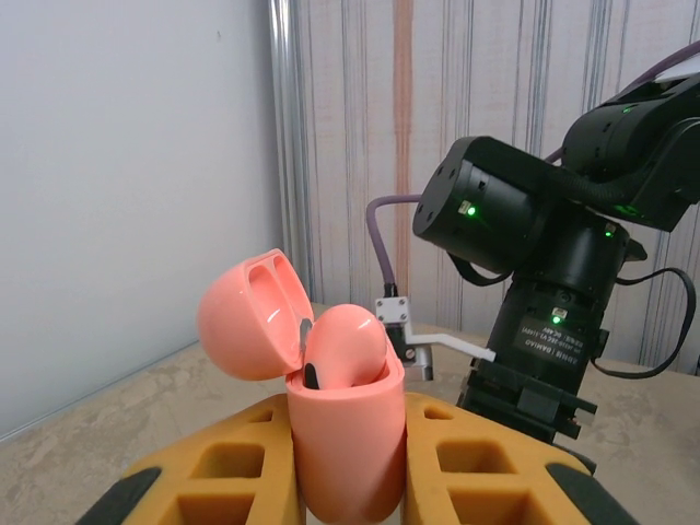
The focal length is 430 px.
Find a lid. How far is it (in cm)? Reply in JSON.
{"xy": [252, 312], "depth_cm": 7.3}
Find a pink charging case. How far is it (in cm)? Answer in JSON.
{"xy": [348, 431], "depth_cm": 6.8}
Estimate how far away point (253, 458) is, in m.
0.071
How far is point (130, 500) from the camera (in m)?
0.056
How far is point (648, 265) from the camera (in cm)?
62.7
